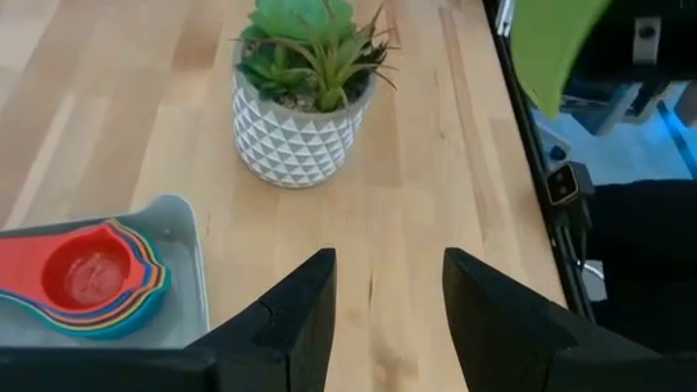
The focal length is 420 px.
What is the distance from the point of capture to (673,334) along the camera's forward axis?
2.233ft

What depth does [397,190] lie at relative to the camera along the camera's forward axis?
1.598ft

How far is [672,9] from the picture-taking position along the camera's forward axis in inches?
6.61

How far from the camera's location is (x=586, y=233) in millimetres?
494

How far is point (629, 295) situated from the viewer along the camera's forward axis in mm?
730

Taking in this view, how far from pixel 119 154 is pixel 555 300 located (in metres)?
0.497

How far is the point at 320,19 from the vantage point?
0.353 m

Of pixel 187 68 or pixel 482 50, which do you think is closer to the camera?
pixel 187 68

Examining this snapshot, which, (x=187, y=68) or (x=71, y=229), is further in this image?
(x=187, y=68)

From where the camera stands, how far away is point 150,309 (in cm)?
32.2

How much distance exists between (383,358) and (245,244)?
171mm

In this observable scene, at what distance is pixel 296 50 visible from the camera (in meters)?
0.333

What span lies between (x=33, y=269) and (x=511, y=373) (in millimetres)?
328

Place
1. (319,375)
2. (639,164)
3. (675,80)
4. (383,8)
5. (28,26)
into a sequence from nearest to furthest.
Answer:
(319,375) → (675,80) → (28,26) → (383,8) → (639,164)

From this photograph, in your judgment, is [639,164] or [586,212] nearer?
[586,212]

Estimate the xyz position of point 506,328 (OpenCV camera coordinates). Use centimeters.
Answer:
(2.7, 2.3, 7.0)

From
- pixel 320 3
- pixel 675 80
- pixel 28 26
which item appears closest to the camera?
pixel 675 80

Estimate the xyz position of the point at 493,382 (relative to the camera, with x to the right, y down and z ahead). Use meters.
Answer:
(0.027, 0.035, 0.077)

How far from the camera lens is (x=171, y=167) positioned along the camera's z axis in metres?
0.428

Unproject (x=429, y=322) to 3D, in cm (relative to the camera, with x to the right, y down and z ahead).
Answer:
(8.1, 12.6, 41.6)

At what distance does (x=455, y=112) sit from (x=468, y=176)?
0.107 m

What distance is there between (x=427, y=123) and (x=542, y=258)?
0.222 meters

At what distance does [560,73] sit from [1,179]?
1.503 feet
